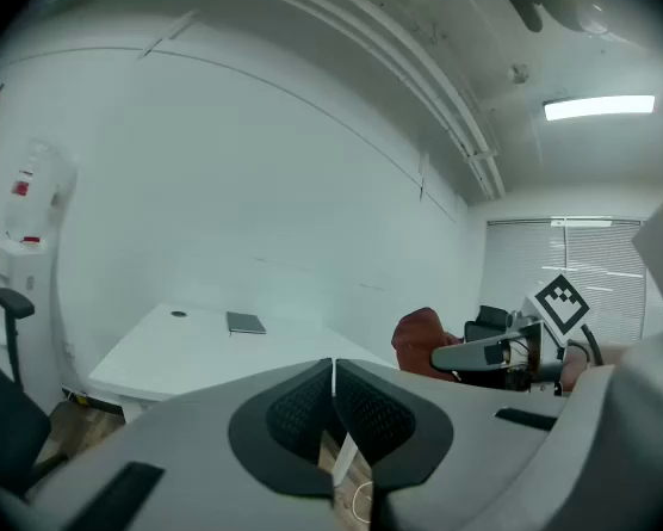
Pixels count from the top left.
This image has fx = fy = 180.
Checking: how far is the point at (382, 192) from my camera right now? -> ~144.2 cm
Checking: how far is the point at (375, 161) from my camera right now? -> ~139.5 cm
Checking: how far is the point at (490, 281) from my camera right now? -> ~226.5 cm
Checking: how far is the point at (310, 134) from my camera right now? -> ~108.0 cm
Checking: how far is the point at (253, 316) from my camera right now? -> ~88.7 cm
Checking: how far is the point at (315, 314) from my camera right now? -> ~113.5 cm
